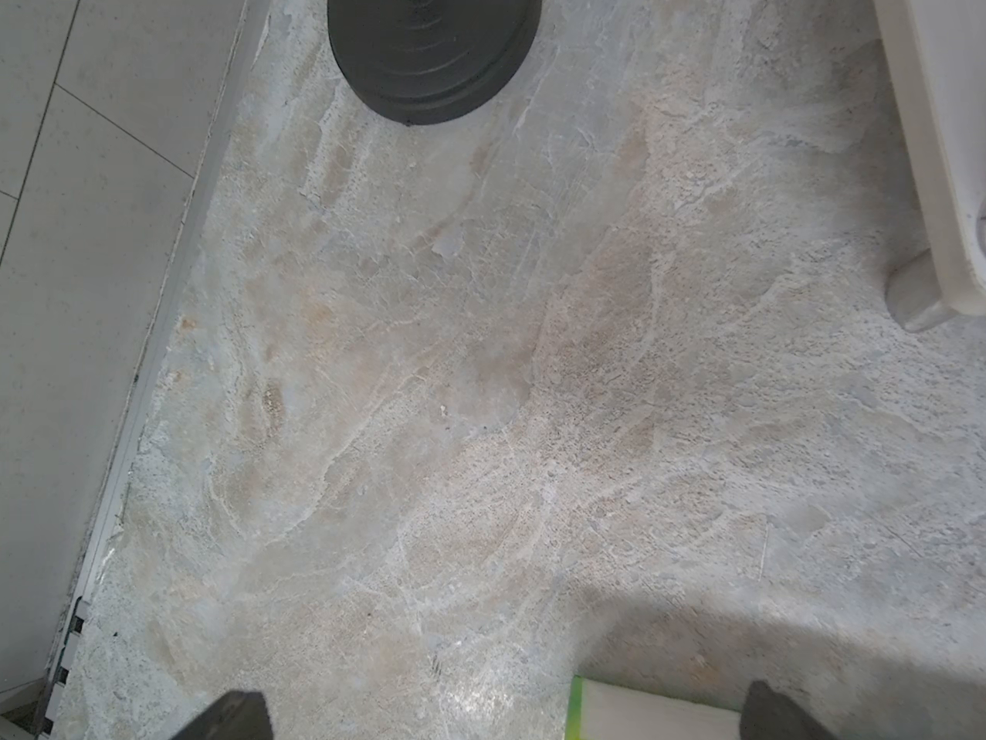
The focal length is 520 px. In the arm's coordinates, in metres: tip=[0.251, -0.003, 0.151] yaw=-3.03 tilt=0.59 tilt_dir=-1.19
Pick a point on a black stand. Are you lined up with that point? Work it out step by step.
Black stand: at (432, 9)
Spot straight below the gripper: (565, 564)
Error right in the image: about -0.060 m
Error up in the image: about 0.247 m
Image right, in the arm's axes = (cos(yaw), sin(yaw)) = (cos(-3.03), sin(-3.03)) = (-0.994, -0.111)
Image up, in the arm's axes = (-sin(yaw), cos(yaw)) = (0.111, -0.994)
Move = error right * image right + error up * image up = -0.060 * (-0.994, -0.111) + 0.247 * (0.111, -0.994) = (0.087, -0.239) m
Target = tip + move = (0.251, -0.003) + (0.087, -0.239) = (0.338, -0.242) m
Length of the move = sqrt(0.087^2 + (-0.239)^2) = 0.254 m
Lined up (within 0.02 m)? 0.254 >= 0.02, so no
